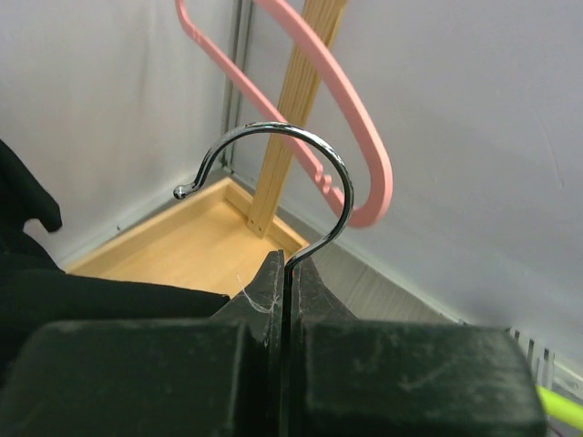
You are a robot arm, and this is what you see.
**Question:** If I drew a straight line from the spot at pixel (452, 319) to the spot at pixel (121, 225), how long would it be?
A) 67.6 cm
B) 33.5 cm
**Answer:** A

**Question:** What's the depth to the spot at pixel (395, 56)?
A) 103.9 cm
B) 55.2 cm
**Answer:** B

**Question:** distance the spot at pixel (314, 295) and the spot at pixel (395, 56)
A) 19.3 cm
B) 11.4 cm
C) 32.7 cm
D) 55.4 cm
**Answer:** D

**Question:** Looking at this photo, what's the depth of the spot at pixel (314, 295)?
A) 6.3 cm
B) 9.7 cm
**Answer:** B

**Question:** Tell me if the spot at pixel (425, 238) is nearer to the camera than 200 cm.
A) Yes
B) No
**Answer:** A

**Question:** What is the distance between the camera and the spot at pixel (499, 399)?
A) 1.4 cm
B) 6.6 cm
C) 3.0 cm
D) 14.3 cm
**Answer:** C

